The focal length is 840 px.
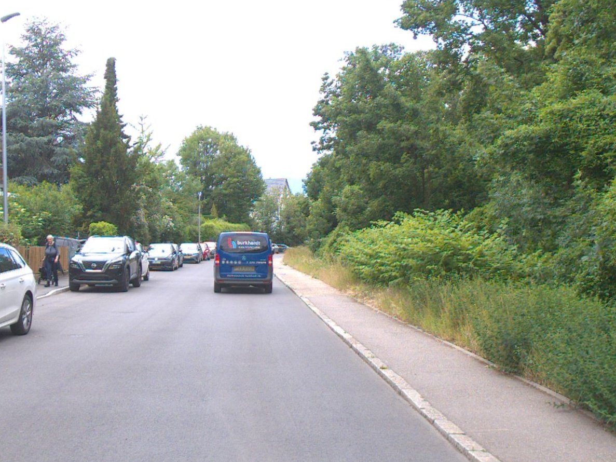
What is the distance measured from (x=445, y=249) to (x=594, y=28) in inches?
189

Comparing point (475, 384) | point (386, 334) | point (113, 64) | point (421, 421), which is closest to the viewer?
point (421, 421)

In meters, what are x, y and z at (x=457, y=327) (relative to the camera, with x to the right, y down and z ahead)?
(2.30, 1.42, 13.14)

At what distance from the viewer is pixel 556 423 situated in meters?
7.23

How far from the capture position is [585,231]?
15305 millimetres

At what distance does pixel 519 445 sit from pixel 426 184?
31.1 metres

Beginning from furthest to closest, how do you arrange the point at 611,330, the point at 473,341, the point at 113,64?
the point at 113,64 > the point at 473,341 > the point at 611,330

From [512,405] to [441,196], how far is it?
33.6m

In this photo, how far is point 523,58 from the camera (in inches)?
1214

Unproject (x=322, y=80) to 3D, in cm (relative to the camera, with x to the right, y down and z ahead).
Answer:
(102, -1071, 6312)

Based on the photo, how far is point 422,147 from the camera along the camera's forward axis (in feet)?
117

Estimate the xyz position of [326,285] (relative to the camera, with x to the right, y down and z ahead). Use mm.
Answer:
(662, 1838, 30060)

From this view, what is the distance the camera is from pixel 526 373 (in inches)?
376

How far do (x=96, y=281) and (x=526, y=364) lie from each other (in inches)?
725

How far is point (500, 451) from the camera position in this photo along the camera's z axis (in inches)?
250

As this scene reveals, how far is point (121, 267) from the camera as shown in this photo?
25858 millimetres

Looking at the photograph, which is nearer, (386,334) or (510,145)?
(386,334)

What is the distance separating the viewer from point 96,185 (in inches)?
1870

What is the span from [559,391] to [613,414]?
1.64 metres

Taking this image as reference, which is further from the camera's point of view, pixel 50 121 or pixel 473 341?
pixel 50 121

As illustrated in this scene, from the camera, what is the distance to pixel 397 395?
347 inches

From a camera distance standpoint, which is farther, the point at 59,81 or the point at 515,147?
the point at 59,81

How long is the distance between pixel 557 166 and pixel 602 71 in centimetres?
225
